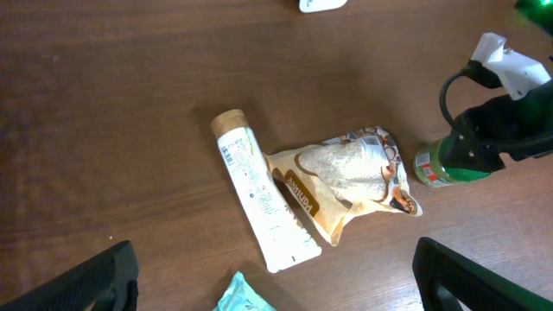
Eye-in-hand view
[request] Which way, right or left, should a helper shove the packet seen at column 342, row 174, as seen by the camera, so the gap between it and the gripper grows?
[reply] right
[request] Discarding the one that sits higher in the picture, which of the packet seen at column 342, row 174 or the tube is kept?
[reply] the tube
